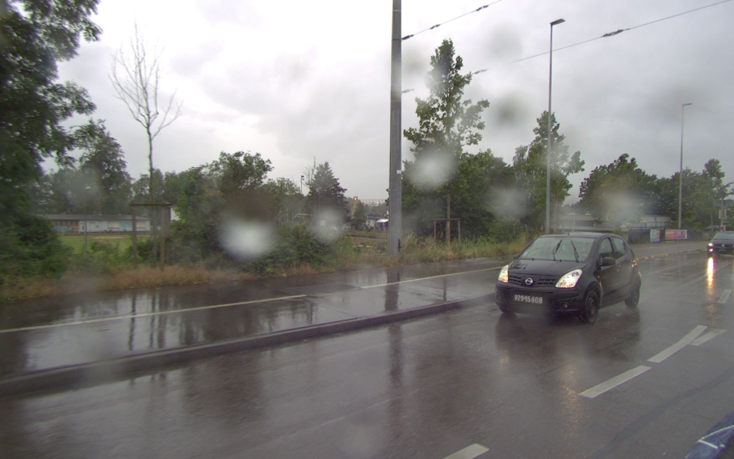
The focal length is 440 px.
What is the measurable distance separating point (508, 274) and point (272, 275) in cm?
558

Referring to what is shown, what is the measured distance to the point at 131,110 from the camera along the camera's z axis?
32.5ft

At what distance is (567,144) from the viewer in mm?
26893

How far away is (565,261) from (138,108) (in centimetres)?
885

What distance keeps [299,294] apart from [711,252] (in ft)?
92.6

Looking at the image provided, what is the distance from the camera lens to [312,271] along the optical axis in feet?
38.2

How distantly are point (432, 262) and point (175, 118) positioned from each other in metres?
9.34

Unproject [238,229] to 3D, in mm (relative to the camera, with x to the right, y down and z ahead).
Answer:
(-3101, 4, 10656)

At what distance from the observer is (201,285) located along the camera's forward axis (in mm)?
9728

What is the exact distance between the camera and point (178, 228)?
34.5ft

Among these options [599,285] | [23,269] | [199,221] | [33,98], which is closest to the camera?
[599,285]

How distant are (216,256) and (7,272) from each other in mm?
3885

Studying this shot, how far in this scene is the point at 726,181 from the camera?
161 feet

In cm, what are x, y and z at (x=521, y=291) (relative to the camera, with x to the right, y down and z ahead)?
(259, 99, 752)

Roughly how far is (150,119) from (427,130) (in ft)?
36.2

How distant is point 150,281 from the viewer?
893cm

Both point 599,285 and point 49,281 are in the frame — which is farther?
point 49,281

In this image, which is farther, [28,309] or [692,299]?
[692,299]

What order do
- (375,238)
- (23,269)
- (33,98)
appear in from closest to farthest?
(23,269), (33,98), (375,238)

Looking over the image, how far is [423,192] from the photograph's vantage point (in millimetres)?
63329

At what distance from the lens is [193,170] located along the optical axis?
10.7 metres

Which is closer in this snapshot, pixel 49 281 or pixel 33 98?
pixel 49 281

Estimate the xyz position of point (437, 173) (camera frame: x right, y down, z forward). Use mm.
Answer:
(2898, -2232, 18168)
